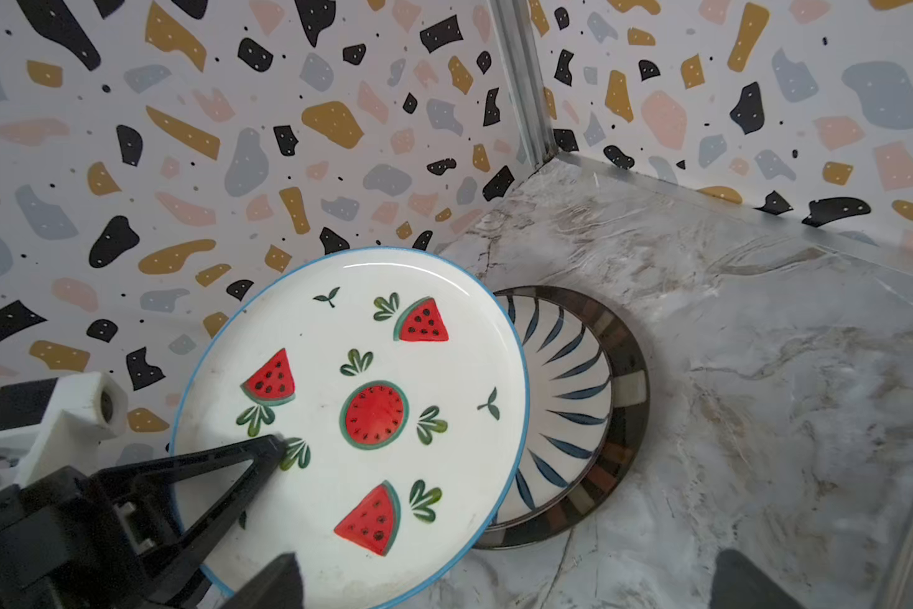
To line up with the watermelon plate @ (373, 412), the gripper must shift left.
Looking down the gripper's axis, the fingertips are behind the watermelon plate @ (373, 412) by 0.145 metres.
